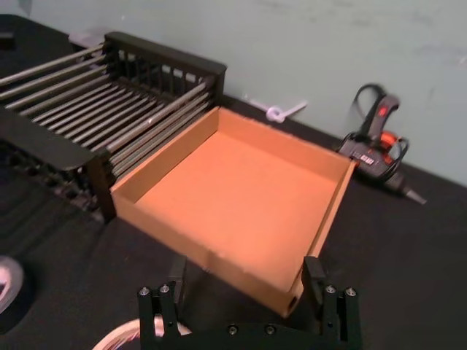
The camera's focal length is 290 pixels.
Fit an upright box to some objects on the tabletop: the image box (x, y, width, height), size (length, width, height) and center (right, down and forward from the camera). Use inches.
- orange cardboard box: [112, 108, 242, 208], [8.1, 7.9, 1.5], [0.4, 0.6, 12.9] in

